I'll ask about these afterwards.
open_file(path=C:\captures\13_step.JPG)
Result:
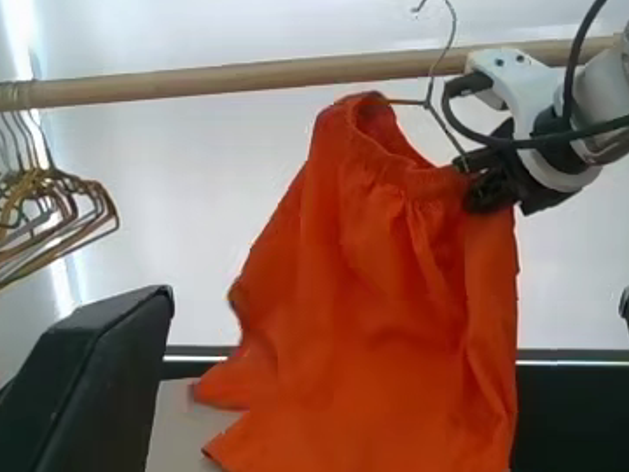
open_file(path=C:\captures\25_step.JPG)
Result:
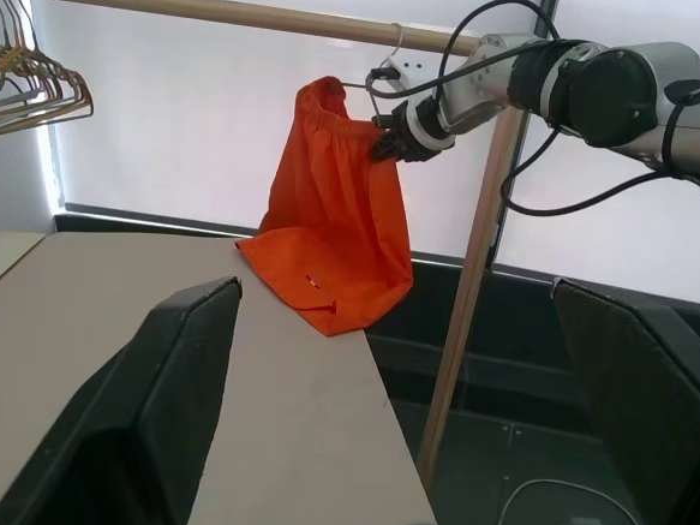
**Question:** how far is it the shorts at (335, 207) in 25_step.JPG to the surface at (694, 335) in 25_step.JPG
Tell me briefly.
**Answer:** About 560 millimeters.

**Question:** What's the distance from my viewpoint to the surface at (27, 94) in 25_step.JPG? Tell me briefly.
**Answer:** 615 millimeters or so.

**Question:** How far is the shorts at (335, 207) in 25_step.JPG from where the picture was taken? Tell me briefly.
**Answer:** The shorts at (335, 207) in 25_step.JPG sits about 621 millimeters away.

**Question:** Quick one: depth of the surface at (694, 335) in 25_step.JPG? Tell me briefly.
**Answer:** Depth: 72 millimeters.

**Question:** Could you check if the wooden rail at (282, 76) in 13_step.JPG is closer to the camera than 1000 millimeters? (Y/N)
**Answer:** Y

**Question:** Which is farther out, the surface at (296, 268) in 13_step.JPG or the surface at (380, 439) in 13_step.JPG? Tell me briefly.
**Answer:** I'd go with the surface at (296, 268) in 13_step.JPG.

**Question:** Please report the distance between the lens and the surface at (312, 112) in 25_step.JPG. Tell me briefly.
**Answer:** Depth: 609 millimeters.

